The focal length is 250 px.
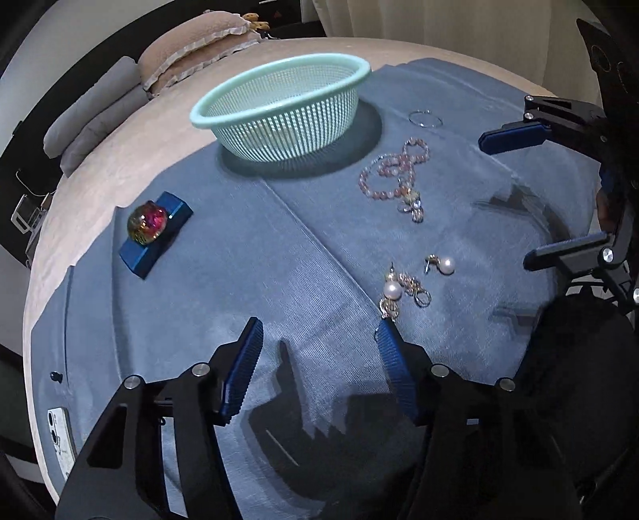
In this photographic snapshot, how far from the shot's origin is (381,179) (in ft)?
0.683

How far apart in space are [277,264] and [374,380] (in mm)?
105

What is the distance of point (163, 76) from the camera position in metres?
0.800

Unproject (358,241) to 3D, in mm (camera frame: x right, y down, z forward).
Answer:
(29, -14, 178)

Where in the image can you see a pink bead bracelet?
(393,172)

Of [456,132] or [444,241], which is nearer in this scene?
[444,241]

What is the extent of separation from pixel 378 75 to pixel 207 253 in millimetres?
394

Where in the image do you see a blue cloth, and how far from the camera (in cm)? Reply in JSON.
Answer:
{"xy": [239, 280], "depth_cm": 17.9}

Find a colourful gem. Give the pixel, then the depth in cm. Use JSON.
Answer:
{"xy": [147, 221], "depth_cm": 18.8}

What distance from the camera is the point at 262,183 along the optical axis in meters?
0.231

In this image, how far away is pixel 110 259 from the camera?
21.6cm

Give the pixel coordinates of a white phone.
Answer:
(59,436)

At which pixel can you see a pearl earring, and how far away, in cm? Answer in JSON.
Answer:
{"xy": [445, 265], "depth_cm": 15.1}

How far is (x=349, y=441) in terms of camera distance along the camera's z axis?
114 mm

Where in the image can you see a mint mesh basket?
(278, 115)

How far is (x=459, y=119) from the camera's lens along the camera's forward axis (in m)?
0.245

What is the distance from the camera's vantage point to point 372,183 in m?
0.207

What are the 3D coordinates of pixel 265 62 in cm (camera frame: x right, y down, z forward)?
(-16.0, -58.5, 54.2)

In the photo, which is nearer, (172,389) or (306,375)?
(172,389)

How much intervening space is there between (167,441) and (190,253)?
0.537 feet

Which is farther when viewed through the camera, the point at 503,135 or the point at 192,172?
the point at 192,172

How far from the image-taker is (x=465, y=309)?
0.461 ft

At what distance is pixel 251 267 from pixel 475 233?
6.94 inches
